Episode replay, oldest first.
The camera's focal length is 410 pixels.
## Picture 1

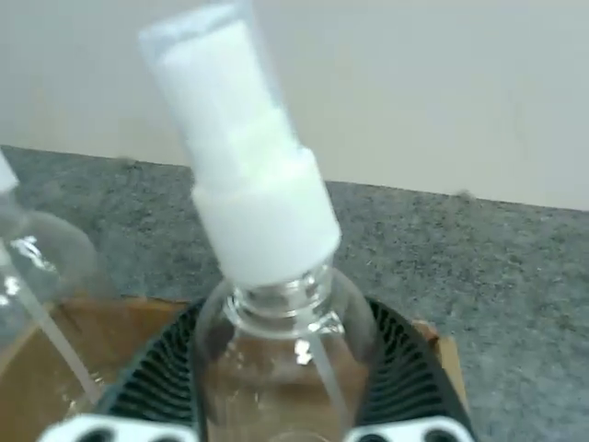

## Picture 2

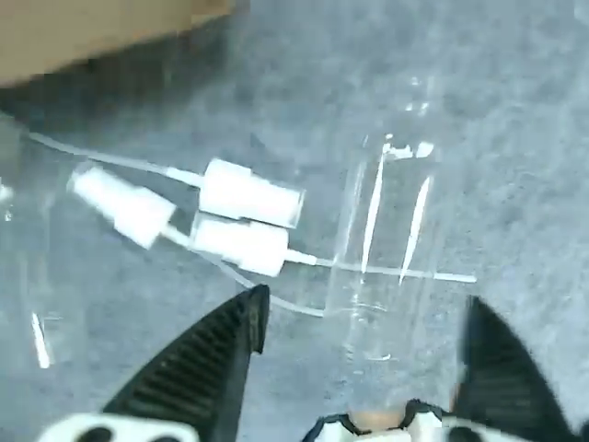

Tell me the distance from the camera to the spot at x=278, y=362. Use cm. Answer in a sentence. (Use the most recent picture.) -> The estimated depth of the spot at x=278, y=362 from the camera is 23 centimeters.
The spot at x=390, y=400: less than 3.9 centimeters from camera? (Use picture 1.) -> no
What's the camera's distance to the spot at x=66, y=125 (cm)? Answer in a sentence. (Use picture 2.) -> In camera coordinates, the spot at x=66, y=125 has a depth of 17 centimeters.
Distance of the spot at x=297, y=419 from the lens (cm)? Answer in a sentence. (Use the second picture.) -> The estimated depth of the spot at x=297, y=419 from the camera is 25 centimeters.
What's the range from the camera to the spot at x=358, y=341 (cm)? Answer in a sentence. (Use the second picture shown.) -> The depth at the spot at x=358, y=341 is 22 centimeters.
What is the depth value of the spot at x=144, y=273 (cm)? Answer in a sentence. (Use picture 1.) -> The camera is separated from the spot at x=144, y=273 by 23 centimeters.
